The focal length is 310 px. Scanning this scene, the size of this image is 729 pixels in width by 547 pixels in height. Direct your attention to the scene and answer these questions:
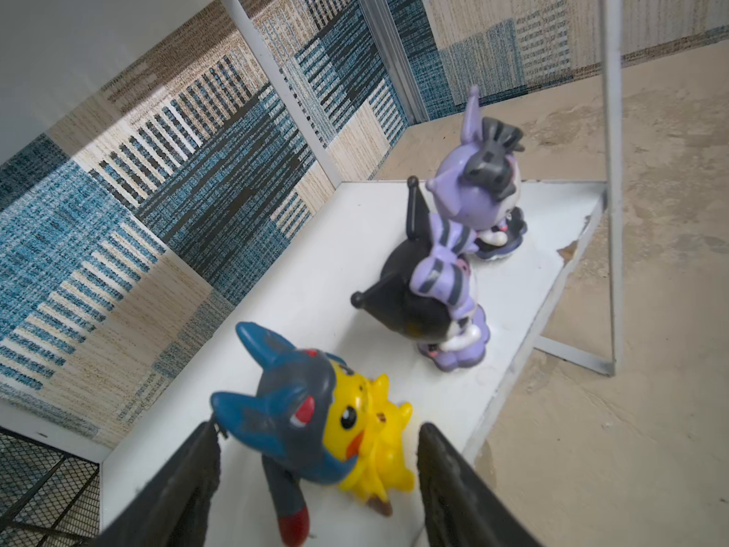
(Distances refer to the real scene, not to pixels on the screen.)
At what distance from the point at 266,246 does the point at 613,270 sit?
432mm

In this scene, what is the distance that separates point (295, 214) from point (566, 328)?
1.334ft

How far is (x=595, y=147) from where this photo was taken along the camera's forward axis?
1.336ft

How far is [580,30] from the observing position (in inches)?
20.08

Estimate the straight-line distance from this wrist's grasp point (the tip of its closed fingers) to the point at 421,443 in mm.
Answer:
31

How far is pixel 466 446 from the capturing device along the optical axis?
0.116 metres

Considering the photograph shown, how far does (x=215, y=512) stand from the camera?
0.461ft

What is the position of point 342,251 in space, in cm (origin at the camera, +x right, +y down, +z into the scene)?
(-1.8, -1.5, 22.3)

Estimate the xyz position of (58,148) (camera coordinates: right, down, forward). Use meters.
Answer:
(-0.338, -0.129, 0.287)

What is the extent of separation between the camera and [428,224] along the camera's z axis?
4.14 inches

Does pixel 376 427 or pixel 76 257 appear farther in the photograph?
pixel 76 257

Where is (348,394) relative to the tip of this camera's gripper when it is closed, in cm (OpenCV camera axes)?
(1.0, -1.5, -0.2)

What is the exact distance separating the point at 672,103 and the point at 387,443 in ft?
1.637

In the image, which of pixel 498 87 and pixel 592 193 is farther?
pixel 498 87

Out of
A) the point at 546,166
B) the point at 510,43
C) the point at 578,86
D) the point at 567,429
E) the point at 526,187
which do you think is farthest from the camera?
the point at 510,43

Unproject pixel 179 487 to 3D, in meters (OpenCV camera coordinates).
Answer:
(-0.043, 0.046, 0.066)

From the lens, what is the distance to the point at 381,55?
64.0 cm

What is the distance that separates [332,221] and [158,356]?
0.327 meters

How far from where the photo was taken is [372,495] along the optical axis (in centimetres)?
10.5

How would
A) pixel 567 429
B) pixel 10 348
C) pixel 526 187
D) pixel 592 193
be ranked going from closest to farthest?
pixel 592 193 → pixel 526 187 → pixel 567 429 → pixel 10 348

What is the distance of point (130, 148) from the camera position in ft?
1.111

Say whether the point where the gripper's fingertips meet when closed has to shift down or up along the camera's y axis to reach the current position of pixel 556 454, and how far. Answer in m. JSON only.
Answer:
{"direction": "down", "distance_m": 0.070}

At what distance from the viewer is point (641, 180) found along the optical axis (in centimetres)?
35.1

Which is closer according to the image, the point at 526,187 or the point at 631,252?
the point at 526,187

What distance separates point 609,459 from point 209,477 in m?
0.256

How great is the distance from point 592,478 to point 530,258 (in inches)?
6.59

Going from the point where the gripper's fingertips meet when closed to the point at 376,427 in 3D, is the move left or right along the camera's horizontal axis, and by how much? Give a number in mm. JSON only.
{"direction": "right", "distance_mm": 18}
